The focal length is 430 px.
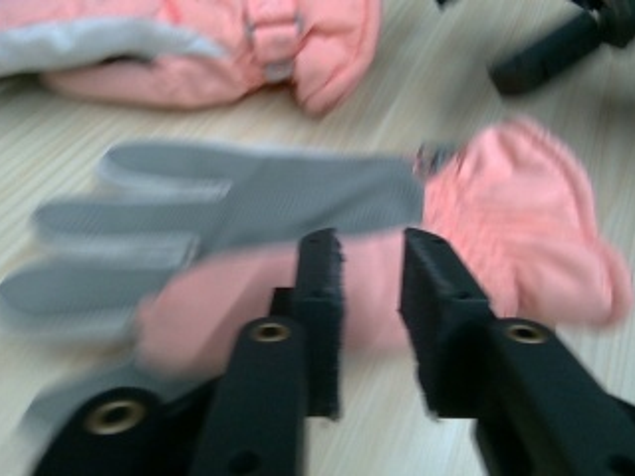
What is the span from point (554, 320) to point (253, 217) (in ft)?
0.400

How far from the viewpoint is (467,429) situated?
158 millimetres

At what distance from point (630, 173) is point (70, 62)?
0.286 metres

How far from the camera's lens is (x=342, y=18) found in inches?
7.96

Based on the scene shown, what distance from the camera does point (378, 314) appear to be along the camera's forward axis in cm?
14.3

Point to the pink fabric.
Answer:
(370, 246)

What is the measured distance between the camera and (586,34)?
170mm

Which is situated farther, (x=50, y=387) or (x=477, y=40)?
(x=477, y=40)

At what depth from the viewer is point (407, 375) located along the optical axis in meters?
0.165

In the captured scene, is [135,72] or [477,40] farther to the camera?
[477,40]

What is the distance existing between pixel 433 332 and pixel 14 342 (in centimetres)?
15.2

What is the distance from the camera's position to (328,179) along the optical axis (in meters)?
0.195

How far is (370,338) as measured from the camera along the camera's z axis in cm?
14.4

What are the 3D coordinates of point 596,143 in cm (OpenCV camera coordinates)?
(16.4, -5.5, 24.5)

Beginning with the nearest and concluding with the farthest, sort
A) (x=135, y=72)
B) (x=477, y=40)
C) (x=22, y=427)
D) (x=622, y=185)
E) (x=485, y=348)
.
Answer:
(x=485, y=348) → (x=22, y=427) → (x=135, y=72) → (x=622, y=185) → (x=477, y=40)

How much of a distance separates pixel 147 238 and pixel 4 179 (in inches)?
3.19

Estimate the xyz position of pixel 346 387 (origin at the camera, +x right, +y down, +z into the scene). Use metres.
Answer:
(0.011, 0.056, 0.160)

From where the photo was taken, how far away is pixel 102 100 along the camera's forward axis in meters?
0.208
